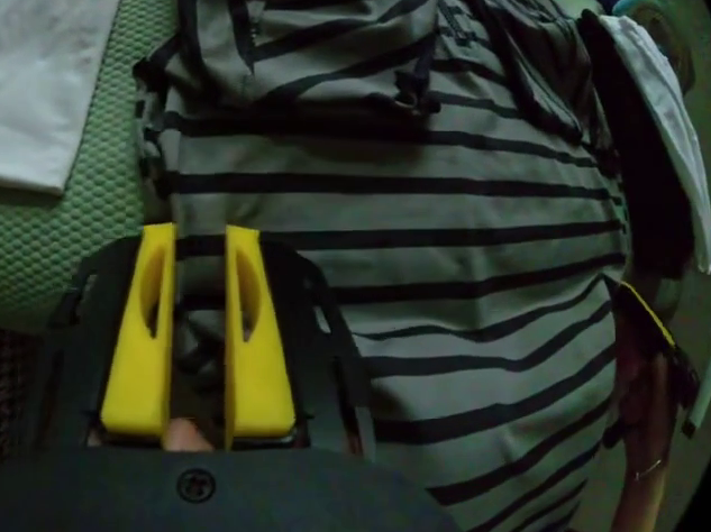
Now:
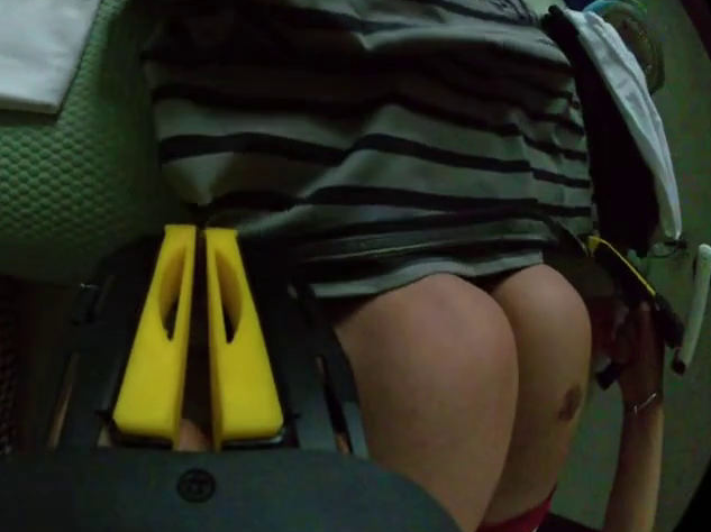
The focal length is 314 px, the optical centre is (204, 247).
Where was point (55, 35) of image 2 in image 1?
[57, 104]
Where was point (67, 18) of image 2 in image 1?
[69, 84]
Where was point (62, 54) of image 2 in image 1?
[65, 126]
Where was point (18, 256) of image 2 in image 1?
[38, 324]
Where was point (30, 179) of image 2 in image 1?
[43, 259]
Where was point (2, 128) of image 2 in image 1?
[12, 208]
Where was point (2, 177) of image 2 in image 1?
[16, 257]
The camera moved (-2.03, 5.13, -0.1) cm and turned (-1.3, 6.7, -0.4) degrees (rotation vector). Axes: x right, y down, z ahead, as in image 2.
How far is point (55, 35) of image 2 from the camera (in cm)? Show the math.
Same point in image 1: (57, 104)
Lens distortion: too large to triangulate
Depth ≈ 20.1 cm
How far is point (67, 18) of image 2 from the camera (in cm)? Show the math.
Same point in image 1: (69, 84)
Lens distortion: too large to triangulate
Depth ≈ 20.3 cm
